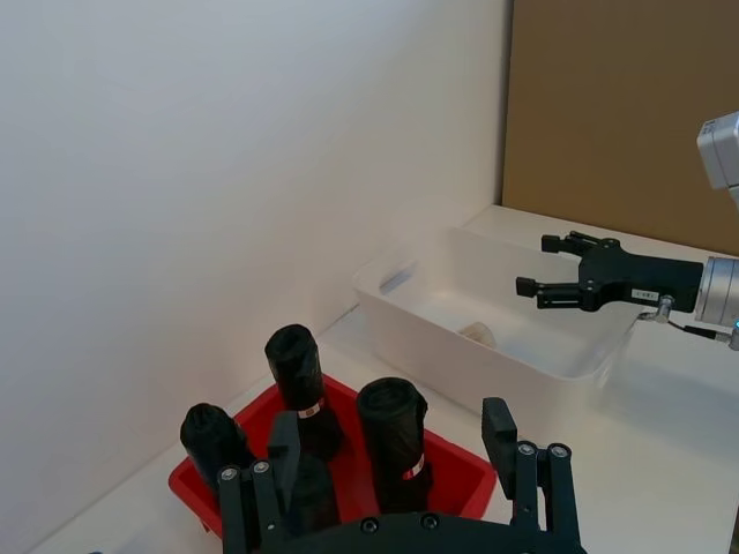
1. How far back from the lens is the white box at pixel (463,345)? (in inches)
18 in
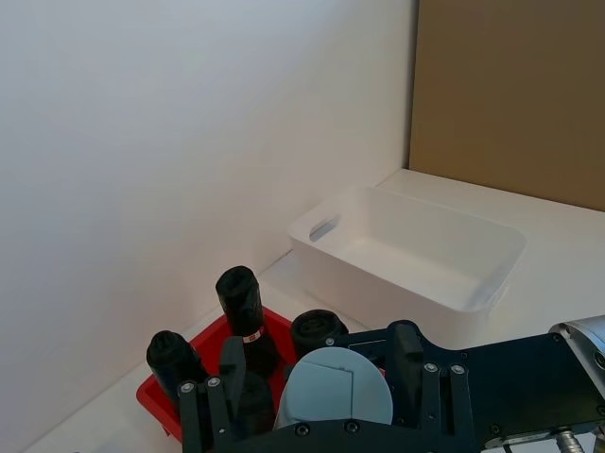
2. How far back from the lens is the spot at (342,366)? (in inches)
7 in
